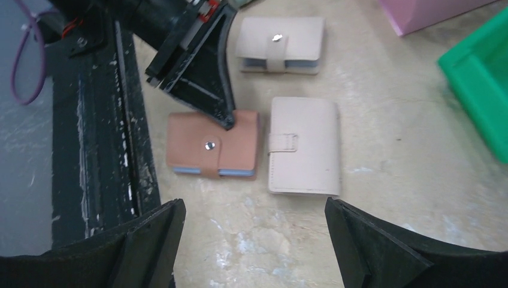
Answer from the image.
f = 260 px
To tap the beige snap wallet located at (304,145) on the edge farthest from the gripper, which edge should the gripper aim for, left or right as seen by the camera?
right
After mirroring the image top-to-bottom, on which side of the gripper, left or right, would the beige snap wallet sit?
right
